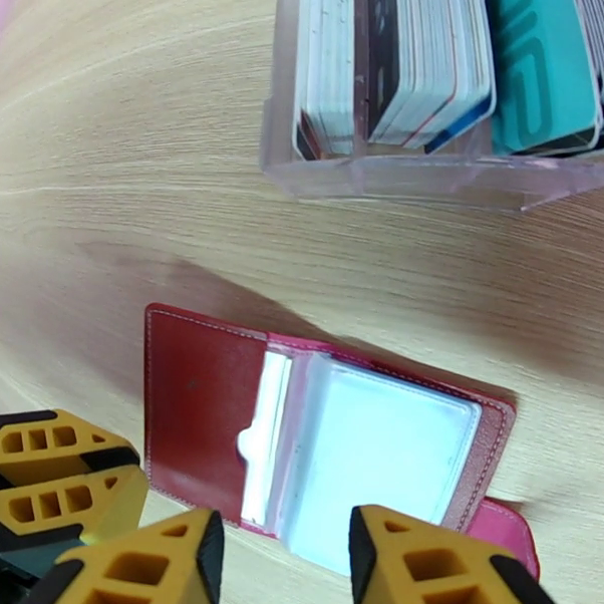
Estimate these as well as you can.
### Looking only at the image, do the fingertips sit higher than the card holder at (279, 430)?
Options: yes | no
no

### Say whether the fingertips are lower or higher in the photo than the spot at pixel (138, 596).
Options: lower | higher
higher

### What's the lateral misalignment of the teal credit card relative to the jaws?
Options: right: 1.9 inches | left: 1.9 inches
right: 1.9 inches

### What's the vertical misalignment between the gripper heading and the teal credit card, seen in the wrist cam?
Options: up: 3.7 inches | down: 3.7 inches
up: 3.7 inches

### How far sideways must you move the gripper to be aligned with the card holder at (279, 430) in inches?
Left: 0.1 inches.

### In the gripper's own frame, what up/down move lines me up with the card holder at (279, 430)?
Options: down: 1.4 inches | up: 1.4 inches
down: 1.4 inches

